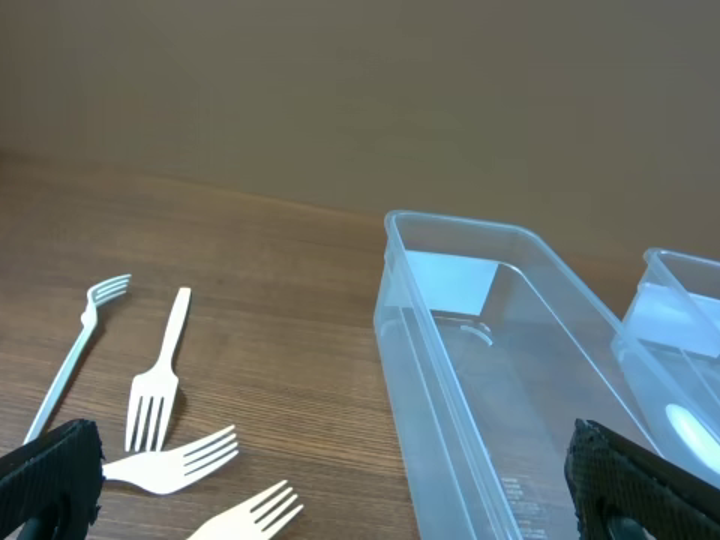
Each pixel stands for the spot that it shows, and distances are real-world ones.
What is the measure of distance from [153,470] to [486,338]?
29.2cm

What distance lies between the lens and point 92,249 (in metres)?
0.439

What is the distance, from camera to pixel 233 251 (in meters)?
0.487

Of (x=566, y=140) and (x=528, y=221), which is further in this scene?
(x=528, y=221)

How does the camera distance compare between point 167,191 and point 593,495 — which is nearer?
point 593,495

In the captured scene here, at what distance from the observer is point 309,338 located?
39.2cm

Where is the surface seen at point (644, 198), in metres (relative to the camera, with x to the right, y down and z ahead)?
(0.345, -0.087, 0.606)

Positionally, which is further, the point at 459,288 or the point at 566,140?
the point at 566,140

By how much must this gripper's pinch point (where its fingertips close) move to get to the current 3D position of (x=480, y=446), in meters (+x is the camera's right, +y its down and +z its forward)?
(0.051, 0.033, 0.092)

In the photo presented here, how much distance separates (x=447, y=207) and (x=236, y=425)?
0.409 metres

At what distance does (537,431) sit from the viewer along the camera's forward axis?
353 mm

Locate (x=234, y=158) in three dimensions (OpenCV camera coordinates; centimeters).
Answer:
(-15.6, -13.8, 59.6)

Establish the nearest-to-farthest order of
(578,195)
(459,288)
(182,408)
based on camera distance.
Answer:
(182,408) < (459,288) < (578,195)

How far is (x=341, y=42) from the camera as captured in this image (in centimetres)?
52.9

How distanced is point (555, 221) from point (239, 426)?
484 mm

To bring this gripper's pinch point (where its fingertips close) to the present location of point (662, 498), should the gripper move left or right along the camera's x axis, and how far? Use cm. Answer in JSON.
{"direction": "right", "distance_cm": 4.8}

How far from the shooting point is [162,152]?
59.5cm

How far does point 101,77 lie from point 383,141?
34.0 centimetres

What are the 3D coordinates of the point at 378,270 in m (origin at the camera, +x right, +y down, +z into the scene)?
(0.019, 0.001, 0.510)

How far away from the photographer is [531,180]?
1.967ft

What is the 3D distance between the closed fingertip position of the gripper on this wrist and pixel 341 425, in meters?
0.236

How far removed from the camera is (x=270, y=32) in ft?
1.725

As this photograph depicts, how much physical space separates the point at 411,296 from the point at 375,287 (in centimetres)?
18.8

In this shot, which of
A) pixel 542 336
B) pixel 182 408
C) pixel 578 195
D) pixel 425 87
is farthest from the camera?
pixel 578 195

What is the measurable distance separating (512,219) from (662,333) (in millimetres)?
237

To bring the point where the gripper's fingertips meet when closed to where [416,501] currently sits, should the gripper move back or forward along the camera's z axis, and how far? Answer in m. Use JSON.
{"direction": "forward", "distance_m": 0.183}

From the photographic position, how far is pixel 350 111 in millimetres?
566
